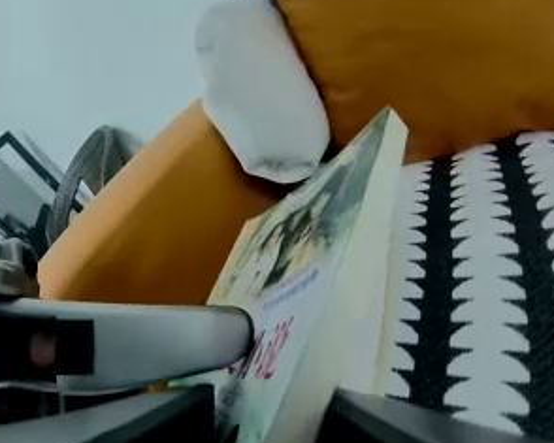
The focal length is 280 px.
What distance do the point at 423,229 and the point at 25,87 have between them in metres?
1.488

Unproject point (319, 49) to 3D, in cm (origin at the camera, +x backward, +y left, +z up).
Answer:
(-28.5, -4.7, 18.3)

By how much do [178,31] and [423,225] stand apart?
686 millimetres

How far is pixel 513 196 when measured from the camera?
199mm

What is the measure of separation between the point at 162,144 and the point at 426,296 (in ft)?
1.074

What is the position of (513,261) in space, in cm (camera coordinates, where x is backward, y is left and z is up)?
(-16.6, -16.4, -2.3)

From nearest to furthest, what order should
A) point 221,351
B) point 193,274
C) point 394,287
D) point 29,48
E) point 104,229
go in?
point 221,351, point 394,287, point 104,229, point 193,274, point 29,48

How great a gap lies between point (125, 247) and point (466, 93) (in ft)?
1.194

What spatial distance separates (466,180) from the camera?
0.799 feet

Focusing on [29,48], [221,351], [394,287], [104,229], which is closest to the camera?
[221,351]

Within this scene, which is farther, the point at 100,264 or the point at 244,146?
the point at 244,146

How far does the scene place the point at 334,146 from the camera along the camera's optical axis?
36.5 cm

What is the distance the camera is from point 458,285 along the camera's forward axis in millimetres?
180

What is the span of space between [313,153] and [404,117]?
0.354 feet

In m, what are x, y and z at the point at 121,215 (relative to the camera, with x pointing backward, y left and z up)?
(-0.273, 0.162, 0.008)

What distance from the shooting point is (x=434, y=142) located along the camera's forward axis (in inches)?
11.23

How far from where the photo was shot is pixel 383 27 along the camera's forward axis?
0.756ft

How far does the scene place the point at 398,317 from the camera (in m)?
0.191

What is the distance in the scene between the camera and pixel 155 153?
12.92 inches

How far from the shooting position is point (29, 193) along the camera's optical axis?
47.95 inches

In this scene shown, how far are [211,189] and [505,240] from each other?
0.304 metres

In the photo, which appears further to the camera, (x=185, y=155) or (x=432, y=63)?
(x=185, y=155)
